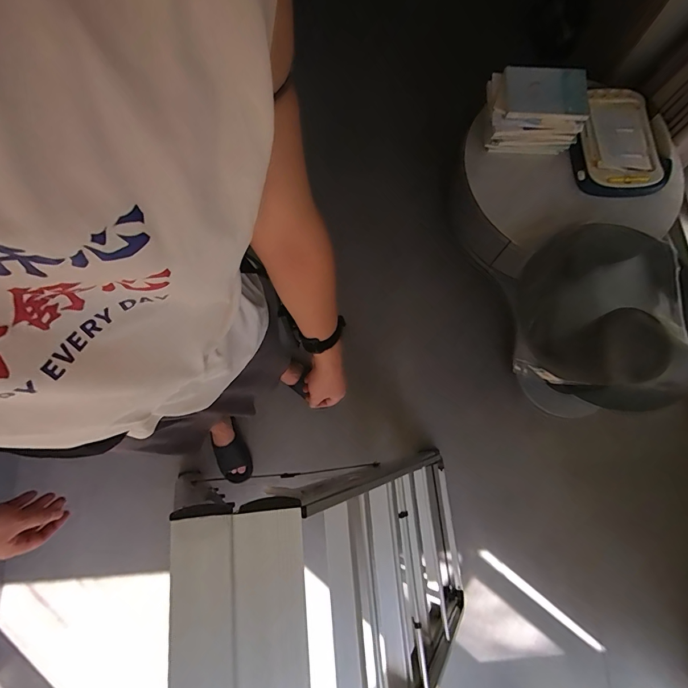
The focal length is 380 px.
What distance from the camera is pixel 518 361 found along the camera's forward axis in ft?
3.728

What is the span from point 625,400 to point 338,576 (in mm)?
938

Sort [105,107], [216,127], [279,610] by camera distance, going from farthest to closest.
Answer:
[279,610] → [216,127] → [105,107]

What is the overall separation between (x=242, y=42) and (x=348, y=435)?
1.303 metres

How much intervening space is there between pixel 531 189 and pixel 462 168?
0.865 ft

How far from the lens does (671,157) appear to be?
1.285 meters

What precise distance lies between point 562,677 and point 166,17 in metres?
1.834

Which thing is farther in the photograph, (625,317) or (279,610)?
(625,317)

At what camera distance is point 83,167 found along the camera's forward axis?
0.655ft

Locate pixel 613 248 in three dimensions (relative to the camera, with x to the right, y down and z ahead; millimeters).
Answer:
(919, -326, 1262)

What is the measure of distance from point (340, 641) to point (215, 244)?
0.668 metres

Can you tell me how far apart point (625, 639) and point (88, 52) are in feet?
6.205

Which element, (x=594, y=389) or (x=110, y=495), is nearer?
(x=594, y=389)

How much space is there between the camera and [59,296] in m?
0.281

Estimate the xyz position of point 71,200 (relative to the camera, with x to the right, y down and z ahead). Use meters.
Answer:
(-0.146, -0.077, 0.207)

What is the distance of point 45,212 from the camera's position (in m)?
0.202

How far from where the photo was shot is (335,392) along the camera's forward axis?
68.7 cm

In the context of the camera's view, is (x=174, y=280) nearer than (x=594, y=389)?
Yes

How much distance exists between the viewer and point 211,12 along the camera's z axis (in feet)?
0.597

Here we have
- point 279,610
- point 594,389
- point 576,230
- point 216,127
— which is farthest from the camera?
point 576,230

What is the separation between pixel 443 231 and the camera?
1563 millimetres

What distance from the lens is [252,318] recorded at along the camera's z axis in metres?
0.582

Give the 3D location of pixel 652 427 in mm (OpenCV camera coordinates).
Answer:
(1187, 318, 1432)
